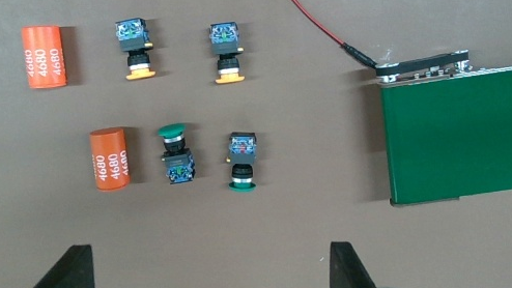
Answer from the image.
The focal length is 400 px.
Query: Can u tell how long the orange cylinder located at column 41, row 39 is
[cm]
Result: About 8.0 centimetres.
